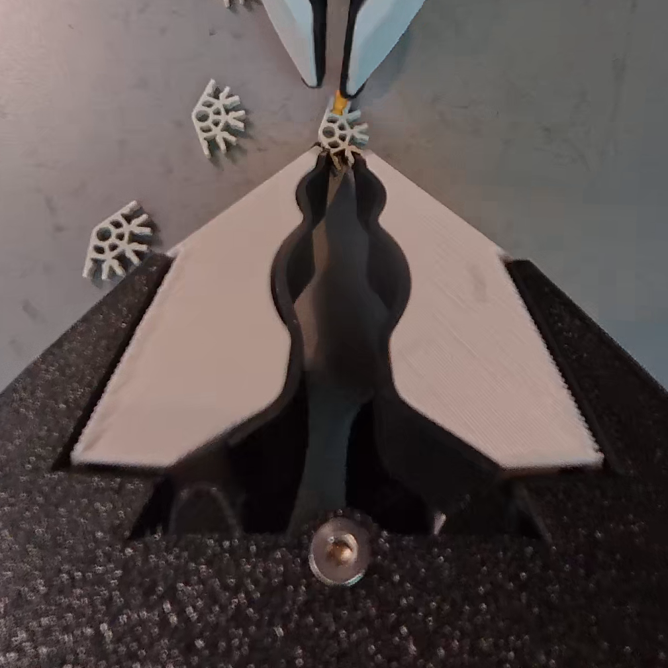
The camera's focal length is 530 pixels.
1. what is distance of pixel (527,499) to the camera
About 2.6 in.
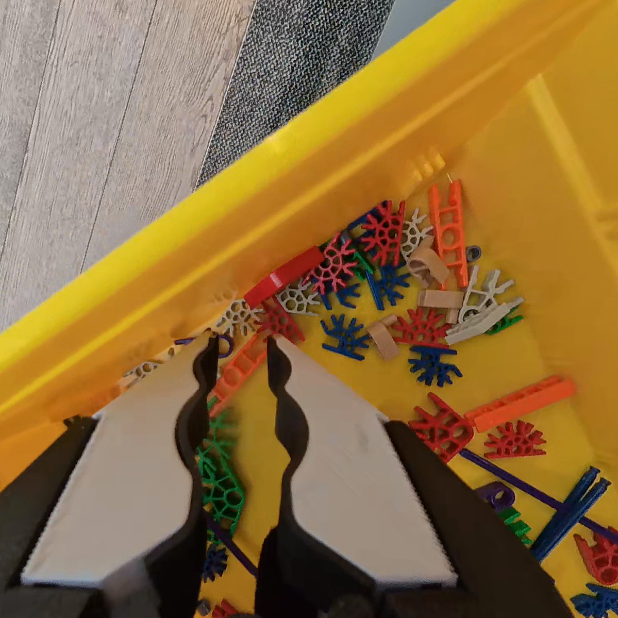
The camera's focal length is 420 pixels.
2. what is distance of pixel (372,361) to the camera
About 6.8 in.
